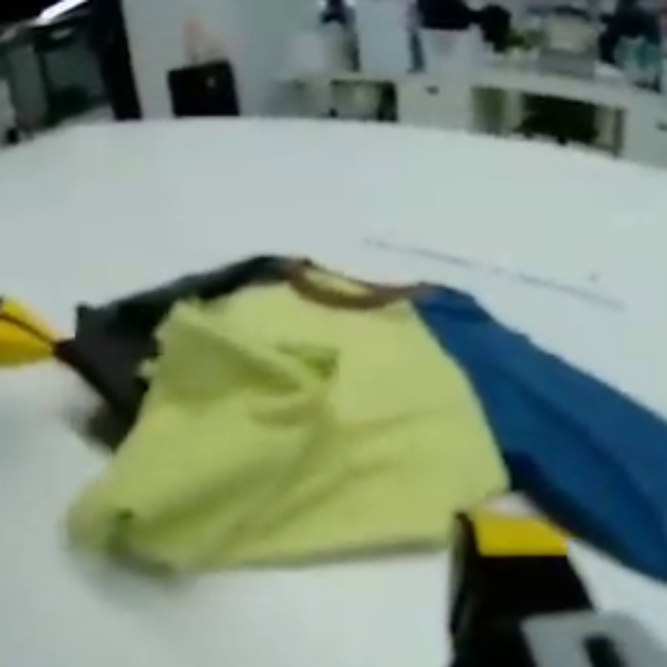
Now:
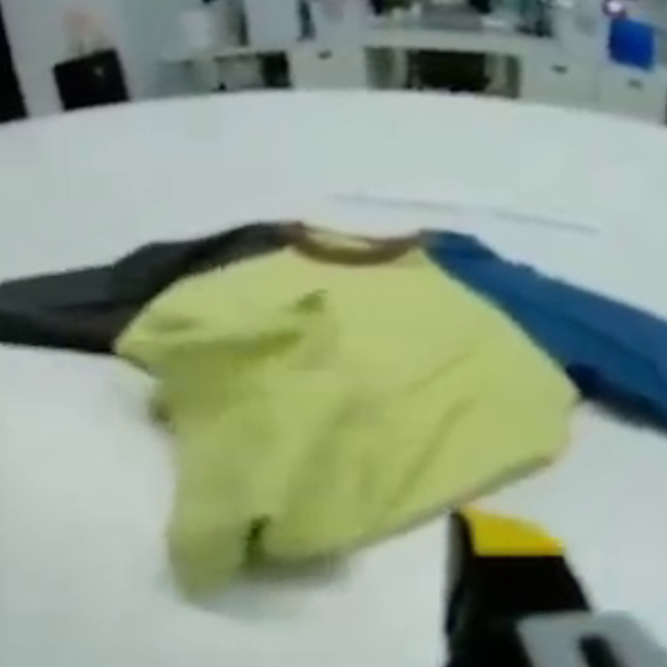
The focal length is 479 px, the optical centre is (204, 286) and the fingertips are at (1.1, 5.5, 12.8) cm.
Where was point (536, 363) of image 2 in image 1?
[477, 439]
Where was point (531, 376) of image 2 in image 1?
[465, 453]
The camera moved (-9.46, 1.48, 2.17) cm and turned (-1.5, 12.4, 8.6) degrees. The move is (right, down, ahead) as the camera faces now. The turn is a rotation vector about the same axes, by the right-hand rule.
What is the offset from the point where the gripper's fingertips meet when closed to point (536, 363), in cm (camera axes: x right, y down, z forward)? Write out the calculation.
Same point in image 1: (477, 439)
Lens distortion: too large to triangulate
Estimated depth ≈ 24.7 cm
Right of the camera ≈ 20.9 cm
Down from the camera ≈ 4.9 cm
From the fingertips = (right, down, depth) − fingertips = (20.9, 4.9, 24.7) − (1.1, 5.5, 12.8) = (19.8, -0.6, 11.9) cm
Would closing now pinch that exact spot? no
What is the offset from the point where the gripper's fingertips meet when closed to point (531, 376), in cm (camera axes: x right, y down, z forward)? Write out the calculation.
Same point in image 1: (465, 453)
Lens distortion: too large to triangulate
Estimated depth ≈ 24.0 cm
Right of the camera ≈ 20.0 cm
Down from the camera ≈ 5.6 cm
From the fingertips = (right, down, depth) − fingertips = (20.0, 5.6, 24.0) − (1.1, 5.5, 12.8) = (18.9, 0.1, 11.2) cm
Would closing now pinch that exact spot? no
